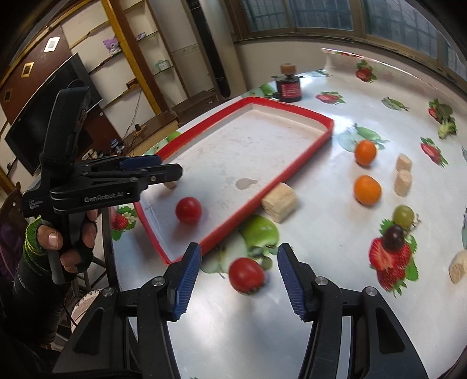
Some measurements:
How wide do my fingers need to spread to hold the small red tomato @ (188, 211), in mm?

32 mm.

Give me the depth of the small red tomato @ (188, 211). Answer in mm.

198 mm.

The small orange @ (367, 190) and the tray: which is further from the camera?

The tray.

